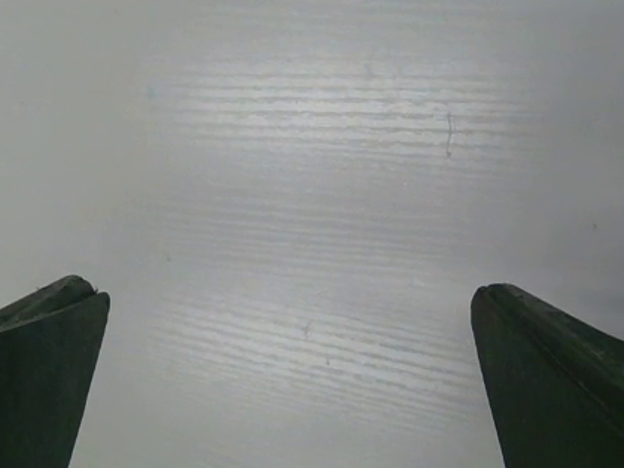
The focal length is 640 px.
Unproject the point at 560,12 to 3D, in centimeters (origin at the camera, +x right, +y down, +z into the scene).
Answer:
(9.5, -8.5, 24.5)

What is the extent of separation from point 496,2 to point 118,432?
0.26 metres

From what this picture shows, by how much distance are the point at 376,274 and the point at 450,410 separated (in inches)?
2.51

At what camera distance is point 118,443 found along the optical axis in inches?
12.57

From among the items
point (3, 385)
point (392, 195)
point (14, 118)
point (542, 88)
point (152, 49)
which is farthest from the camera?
point (14, 118)

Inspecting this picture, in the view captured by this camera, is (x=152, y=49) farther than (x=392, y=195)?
Yes

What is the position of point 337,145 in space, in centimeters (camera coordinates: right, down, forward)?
(1.1, -3.8, 27.5)

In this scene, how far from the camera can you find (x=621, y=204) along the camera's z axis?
0.800 ft

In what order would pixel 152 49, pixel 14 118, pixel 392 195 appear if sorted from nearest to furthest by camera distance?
pixel 392 195 → pixel 152 49 → pixel 14 118

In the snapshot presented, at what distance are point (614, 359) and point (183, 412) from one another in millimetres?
245

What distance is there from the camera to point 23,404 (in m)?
0.11

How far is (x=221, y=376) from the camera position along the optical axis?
30.0 centimetres

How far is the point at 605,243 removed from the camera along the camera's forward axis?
0.810 feet

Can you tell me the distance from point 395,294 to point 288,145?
0.08 meters

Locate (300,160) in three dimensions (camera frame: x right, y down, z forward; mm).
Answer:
(-5, -32, 280)

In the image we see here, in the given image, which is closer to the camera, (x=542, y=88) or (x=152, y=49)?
(x=542, y=88)

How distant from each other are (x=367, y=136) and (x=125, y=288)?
0.14m

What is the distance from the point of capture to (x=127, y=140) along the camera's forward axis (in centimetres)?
30.6

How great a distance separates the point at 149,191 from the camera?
0.997 feet

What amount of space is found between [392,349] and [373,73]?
11.6cm

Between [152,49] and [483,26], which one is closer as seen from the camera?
[483,26]

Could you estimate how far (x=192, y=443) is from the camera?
307 millimetres

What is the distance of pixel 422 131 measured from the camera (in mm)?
264
